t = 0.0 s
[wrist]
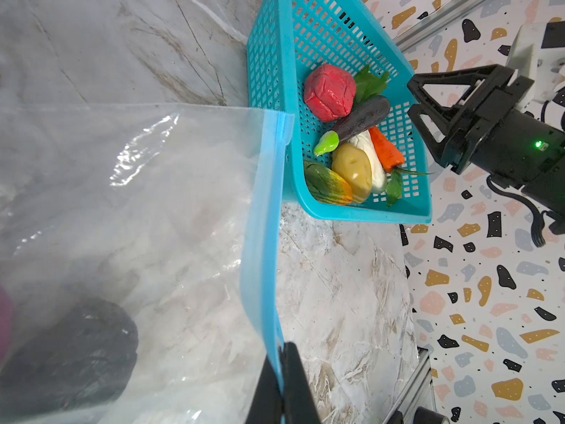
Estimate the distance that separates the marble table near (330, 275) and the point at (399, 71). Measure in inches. approx. 13.7 inches
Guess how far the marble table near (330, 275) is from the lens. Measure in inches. approx. 14.7 inches
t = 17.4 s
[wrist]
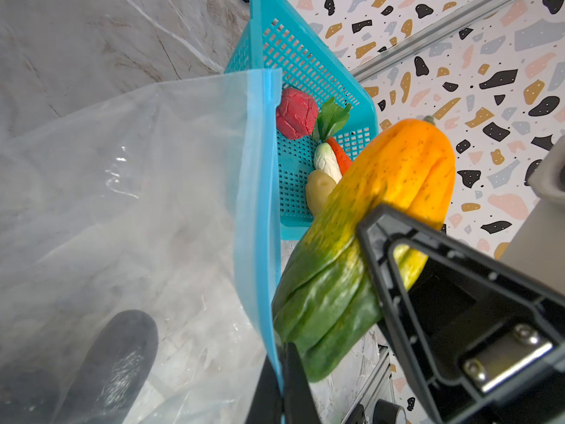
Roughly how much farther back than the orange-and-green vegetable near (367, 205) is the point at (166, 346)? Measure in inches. approx. 5.4 inches
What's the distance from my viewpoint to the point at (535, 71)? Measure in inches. approx. 19.4 inches
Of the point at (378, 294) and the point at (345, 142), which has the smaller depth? the point at (378, 294)
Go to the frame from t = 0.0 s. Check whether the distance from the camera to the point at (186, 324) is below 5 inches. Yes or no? no
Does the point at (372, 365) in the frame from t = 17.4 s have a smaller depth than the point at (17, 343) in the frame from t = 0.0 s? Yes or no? no
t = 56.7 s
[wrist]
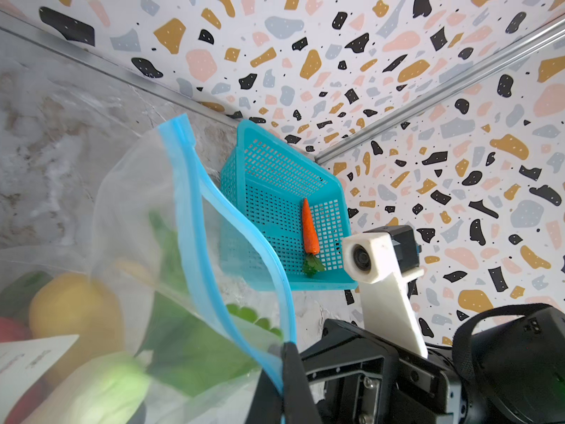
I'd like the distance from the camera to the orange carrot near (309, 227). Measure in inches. approx. 24.2 inches
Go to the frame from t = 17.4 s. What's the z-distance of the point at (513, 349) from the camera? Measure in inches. approx. 3.4 inches
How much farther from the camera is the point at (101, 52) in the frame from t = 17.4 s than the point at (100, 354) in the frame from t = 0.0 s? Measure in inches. 2.3 inches
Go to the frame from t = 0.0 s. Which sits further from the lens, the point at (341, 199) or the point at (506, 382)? the point at (506, 382)
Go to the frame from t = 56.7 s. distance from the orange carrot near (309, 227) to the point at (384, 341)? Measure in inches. approx. 17.5 inches
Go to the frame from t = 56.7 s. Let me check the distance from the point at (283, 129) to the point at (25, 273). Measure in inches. approx. 22.4 inches
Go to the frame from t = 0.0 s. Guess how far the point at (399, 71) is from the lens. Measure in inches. approx. 16.7 inches
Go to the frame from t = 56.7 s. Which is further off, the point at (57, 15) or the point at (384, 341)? the point at (57, 15)
